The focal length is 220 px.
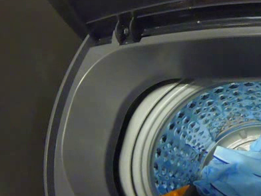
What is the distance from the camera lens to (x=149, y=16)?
0.245 meters

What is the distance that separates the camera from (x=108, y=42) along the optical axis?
291mm

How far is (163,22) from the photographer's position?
0.244m

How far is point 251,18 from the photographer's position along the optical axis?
183 millimetres
